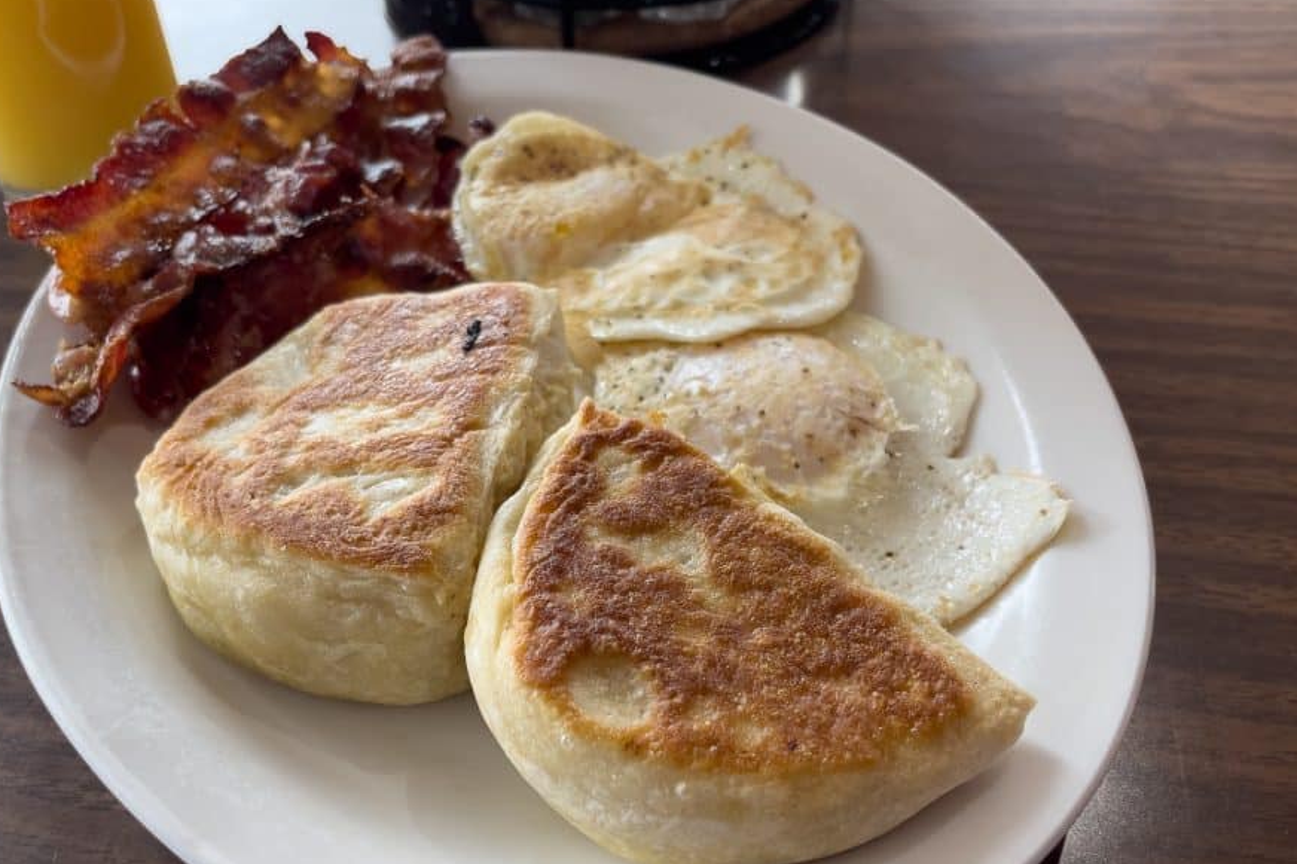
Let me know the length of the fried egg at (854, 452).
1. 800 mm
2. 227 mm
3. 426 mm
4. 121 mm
4.
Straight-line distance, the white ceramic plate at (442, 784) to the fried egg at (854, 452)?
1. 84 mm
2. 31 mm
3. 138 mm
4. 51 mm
3.
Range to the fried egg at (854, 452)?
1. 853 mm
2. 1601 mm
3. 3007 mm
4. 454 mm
4.
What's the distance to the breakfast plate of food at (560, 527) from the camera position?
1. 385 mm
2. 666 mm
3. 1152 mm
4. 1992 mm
1.
